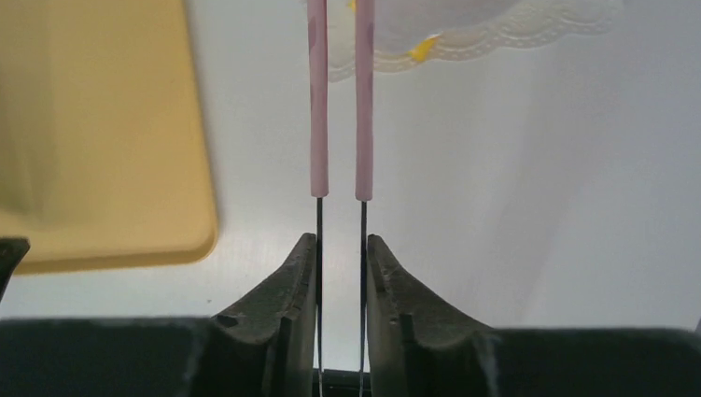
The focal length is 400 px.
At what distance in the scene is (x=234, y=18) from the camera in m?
0.316

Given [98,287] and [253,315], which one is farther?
[98,287]

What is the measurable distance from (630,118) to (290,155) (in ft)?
1.000

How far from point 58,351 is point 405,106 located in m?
0.332

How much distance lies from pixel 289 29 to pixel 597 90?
26.9cm

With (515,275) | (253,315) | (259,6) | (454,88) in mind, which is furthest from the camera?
(515,275)

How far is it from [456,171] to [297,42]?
6.97 inches

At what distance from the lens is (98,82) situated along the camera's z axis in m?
0.325

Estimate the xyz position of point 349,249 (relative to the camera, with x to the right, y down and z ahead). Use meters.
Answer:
(-0.001, 0.049, 0.383)

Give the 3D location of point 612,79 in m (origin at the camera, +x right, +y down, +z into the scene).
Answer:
(0.227, -0.103, 0.346)

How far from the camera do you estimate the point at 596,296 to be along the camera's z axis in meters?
0.416

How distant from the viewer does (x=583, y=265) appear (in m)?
0.403

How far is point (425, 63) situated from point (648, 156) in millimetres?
229

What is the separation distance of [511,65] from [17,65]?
40.5cm

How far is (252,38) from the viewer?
0.321 m

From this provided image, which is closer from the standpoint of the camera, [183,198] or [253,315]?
[253,315]

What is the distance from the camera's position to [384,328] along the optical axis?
0.068 metres

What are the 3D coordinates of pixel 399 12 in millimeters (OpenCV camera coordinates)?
(39, -148, 318)

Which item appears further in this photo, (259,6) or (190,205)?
(190,205)

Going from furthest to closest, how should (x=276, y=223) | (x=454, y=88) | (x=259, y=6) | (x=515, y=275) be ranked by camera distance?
(x=515, y=275) → (x=276, y=223) → (x=454, y=88) → (x=259, y=6)

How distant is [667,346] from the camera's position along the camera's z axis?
0.111 ft

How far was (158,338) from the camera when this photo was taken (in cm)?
3.3

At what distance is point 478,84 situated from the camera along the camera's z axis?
341mm
